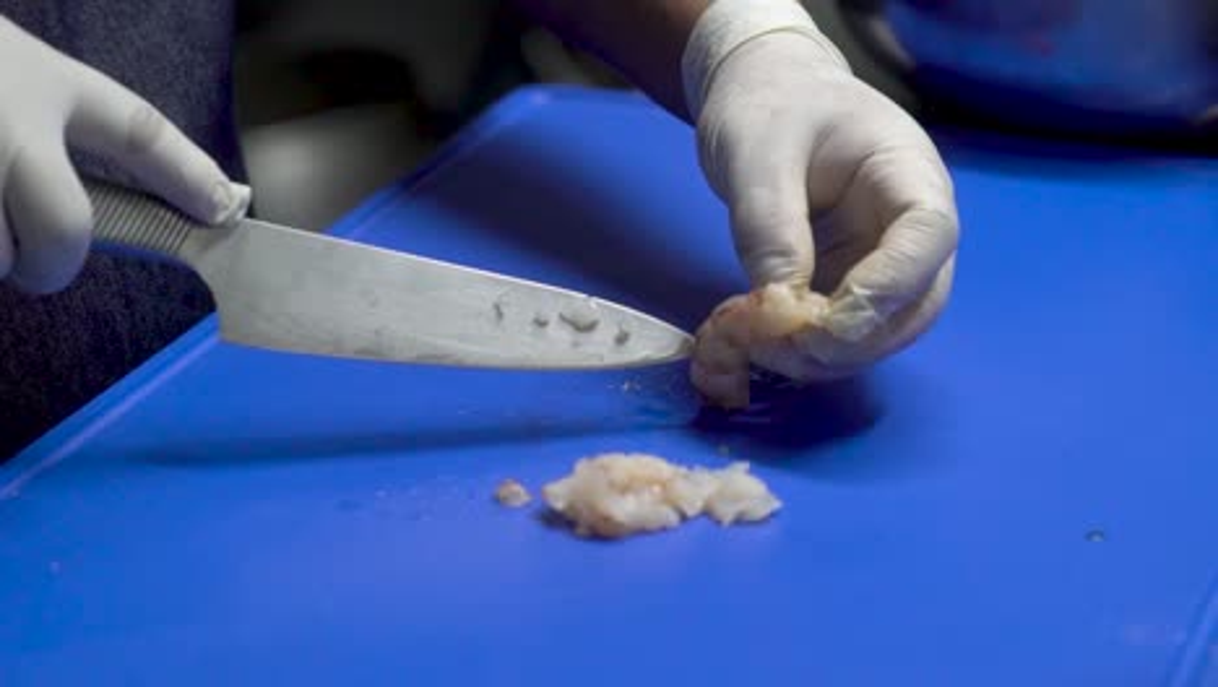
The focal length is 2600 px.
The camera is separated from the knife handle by 981 mm.
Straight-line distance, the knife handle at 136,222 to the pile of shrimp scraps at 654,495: 221 mm.
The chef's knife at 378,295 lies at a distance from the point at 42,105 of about 151 mm.
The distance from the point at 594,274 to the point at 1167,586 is 323 mm.
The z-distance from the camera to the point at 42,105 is 942 mm.
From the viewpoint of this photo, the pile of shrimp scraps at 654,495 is 965 mm away.
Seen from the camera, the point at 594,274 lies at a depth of 1144 mm.
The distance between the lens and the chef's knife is 1011 mm.
